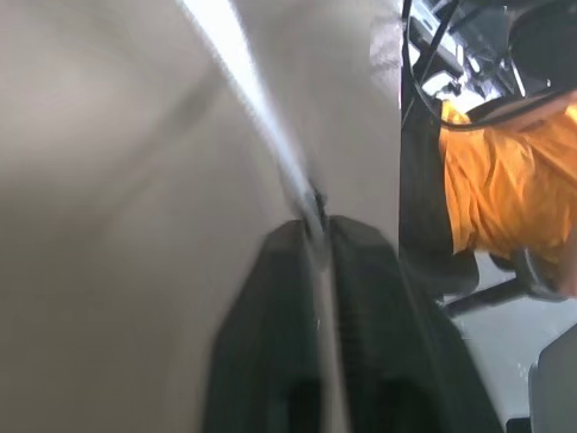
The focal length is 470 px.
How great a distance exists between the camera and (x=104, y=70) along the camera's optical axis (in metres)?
0.123

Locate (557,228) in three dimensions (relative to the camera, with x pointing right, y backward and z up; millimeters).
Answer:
(548, -964, -25)

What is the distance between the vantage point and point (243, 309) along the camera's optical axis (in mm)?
71

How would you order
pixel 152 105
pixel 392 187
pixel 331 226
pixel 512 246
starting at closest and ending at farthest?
1. pixel 331 226
2. pixel 152 105
3. pixel 392 187
4. pixel 512 246

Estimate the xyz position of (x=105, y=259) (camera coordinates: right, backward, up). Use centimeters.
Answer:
(-3.9, -9.8, -0.9)

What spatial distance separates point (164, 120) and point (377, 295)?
0.085 meters

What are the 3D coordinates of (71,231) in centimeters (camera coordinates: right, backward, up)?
(-4.5, -9.6, -0.3)

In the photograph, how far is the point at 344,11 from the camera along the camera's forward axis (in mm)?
261

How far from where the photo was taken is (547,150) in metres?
0.984

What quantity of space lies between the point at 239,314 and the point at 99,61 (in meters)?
0.088

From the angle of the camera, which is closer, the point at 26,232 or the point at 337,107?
the point at 26,232

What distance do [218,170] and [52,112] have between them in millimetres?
45

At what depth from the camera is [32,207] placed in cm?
9.4

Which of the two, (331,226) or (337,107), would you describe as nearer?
(331,226)

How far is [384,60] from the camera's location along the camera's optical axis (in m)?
0.265

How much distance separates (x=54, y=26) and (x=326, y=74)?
124 millimetres

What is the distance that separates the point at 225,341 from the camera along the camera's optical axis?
0.068 meters

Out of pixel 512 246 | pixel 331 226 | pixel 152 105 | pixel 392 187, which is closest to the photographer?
pixel 331 226

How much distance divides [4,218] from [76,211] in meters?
0.014

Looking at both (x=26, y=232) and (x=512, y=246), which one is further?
(x=512, y=246)

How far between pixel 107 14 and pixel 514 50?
23.2 cm

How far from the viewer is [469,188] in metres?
0.975

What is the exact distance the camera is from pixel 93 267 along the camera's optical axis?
9.6 cm
